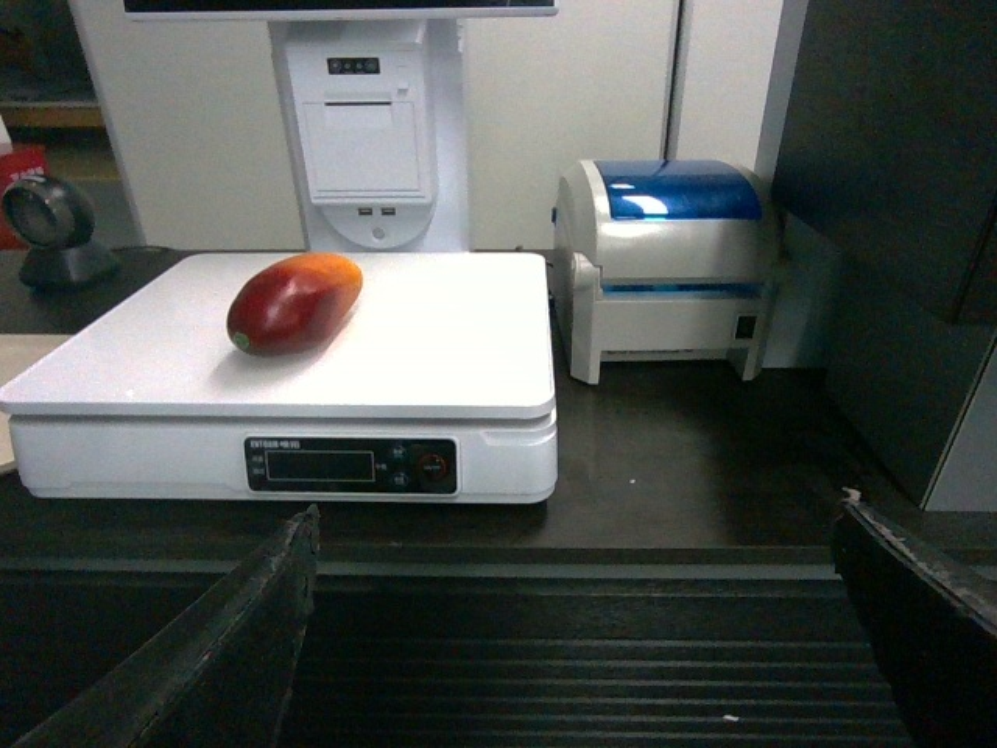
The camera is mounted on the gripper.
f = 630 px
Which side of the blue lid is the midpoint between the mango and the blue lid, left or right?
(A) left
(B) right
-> (A)
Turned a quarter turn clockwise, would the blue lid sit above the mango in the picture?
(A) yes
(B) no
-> (B)
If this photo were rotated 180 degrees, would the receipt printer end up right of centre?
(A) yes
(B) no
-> (B)
